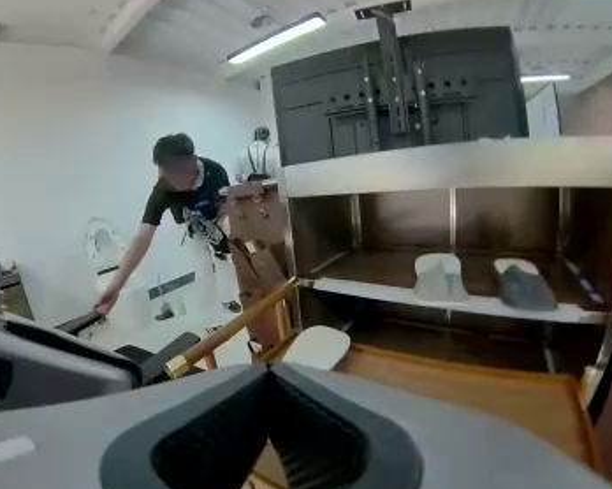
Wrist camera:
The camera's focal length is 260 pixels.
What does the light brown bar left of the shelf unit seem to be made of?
Wood, by the look of it
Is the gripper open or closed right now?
The gripper looks open, with a gap between its dark jaws.
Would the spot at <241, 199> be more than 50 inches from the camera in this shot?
nope
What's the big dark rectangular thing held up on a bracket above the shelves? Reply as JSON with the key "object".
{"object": "back of a TV or monitor"}
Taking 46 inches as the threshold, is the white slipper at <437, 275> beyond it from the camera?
nope
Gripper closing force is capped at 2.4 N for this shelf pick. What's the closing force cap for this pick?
2.4 N
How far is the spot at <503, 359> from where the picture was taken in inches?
28.0 inches
